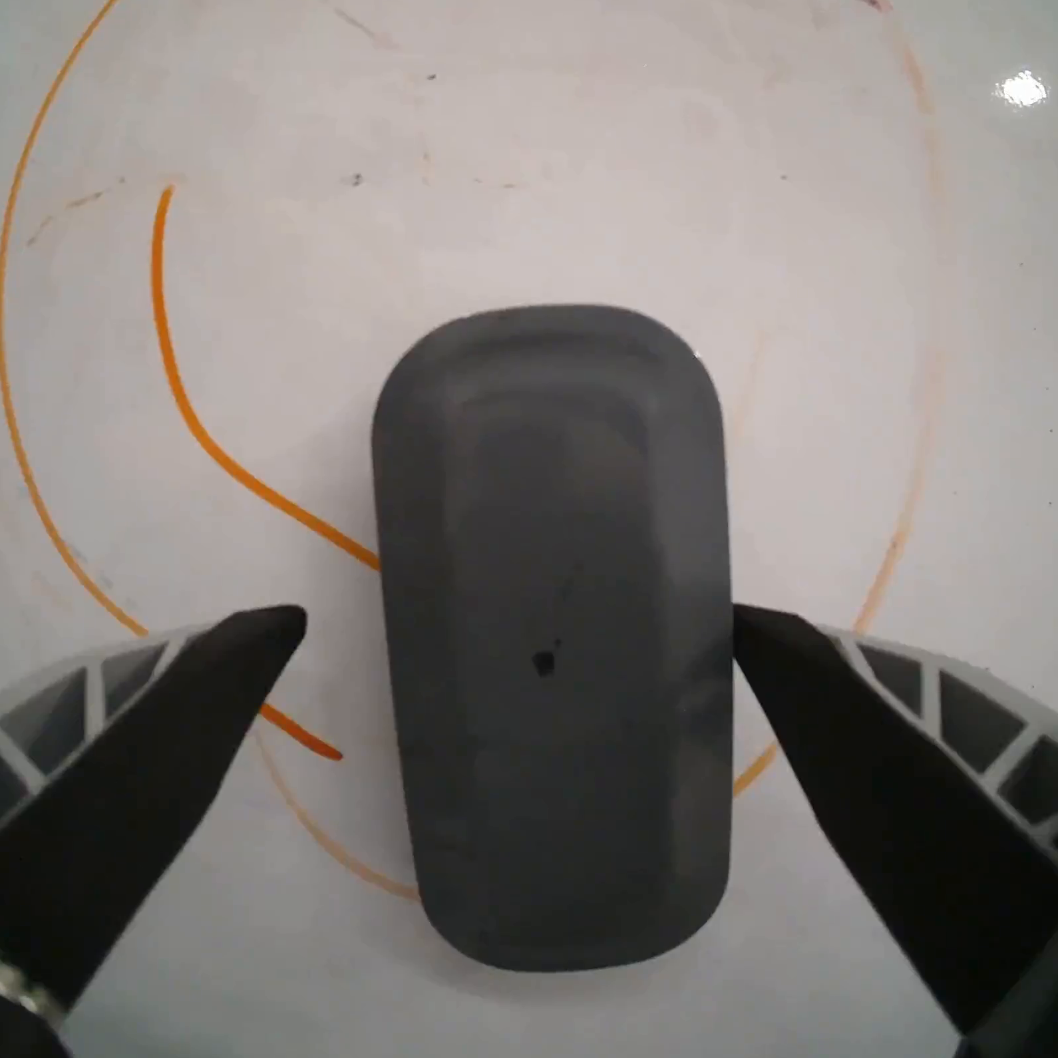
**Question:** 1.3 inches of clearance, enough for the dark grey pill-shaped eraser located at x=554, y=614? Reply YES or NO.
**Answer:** NO

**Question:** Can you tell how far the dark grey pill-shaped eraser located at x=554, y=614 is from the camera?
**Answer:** 4.1 inches

